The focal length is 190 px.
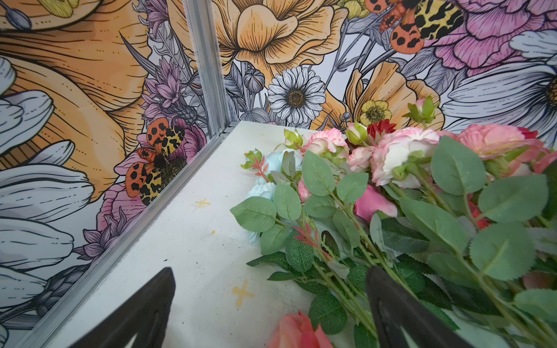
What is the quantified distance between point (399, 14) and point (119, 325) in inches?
17.26

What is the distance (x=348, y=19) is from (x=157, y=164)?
398mm

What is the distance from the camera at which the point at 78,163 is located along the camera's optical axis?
230mm

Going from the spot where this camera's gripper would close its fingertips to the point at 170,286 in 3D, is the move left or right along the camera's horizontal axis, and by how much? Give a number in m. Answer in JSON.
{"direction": "left", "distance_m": 0.047}

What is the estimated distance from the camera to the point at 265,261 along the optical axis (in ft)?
0.694

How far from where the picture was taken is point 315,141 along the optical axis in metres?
0.253

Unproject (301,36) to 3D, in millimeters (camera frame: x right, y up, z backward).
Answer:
(54, 225, -357)

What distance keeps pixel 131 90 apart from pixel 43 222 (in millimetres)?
180

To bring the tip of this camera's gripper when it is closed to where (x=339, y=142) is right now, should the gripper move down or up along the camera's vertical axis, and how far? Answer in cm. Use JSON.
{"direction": "up", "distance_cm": 8.1}

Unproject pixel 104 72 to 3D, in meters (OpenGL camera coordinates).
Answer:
(-0.210, 0.112, -0.243)

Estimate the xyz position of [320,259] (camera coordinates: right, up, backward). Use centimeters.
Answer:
(4.8, -8.6, -19.7)

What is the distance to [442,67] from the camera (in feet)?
1.065

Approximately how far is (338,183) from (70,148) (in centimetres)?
30.5

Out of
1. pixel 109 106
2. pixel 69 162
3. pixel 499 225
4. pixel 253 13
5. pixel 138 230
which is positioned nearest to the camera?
pixel 499 225

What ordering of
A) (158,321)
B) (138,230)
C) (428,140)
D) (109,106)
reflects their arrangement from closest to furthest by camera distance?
(158,321) → (428,140) → (109,106) → (138,230)

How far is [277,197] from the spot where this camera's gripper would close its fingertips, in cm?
12.2

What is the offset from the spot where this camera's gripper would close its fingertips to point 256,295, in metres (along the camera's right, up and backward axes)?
(-0.016, -0.068, -0.100)

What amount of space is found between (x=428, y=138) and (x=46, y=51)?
15.42 inches

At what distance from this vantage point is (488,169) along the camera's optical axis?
7.84 inches

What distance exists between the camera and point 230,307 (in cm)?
18.8

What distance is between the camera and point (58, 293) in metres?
0.229

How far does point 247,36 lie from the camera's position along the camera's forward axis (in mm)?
382

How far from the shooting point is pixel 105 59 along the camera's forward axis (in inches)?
9.54

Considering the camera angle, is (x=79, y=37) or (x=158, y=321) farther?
(x=79, y=37)

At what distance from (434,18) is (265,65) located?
0.284 metres

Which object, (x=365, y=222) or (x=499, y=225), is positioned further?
(x=365, y=222)

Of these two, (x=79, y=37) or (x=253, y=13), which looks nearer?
(x=79, y=37)
